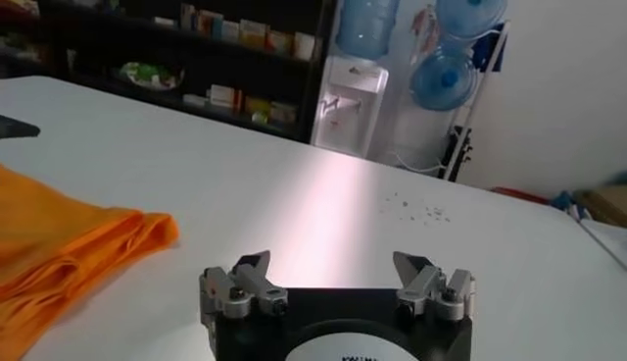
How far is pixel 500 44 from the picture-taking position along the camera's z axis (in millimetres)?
1357

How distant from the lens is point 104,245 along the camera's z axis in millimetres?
293

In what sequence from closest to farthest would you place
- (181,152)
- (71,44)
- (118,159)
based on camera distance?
(118,159)
(181,152)
(71,44)

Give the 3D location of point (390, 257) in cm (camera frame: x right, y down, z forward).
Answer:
(9.2, 9.4, 40.2)

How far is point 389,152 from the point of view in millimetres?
1953

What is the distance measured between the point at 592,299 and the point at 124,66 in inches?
86.16

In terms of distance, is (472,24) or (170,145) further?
(472,24)

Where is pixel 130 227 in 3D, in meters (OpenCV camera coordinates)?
(-0.184, 0.044, 0.315)

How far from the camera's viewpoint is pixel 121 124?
1.973 feet

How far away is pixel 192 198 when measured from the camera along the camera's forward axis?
43.2 cm

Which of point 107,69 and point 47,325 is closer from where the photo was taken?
point 47,325

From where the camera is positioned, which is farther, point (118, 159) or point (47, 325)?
point (118, 159)

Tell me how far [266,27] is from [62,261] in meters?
1.725

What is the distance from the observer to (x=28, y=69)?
201.5cm

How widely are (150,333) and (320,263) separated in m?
0.180

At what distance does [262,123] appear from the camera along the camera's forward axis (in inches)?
69.65

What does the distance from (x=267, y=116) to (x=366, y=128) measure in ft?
1.968

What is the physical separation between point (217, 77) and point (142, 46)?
509 mm

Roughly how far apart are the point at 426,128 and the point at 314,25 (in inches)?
34.03

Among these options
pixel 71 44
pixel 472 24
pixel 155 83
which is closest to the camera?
pixel 472 24

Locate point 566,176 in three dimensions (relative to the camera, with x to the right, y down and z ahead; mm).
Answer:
(1489, -35, 1897)

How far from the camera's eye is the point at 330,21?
1666mm

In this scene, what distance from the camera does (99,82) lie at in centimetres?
180.6
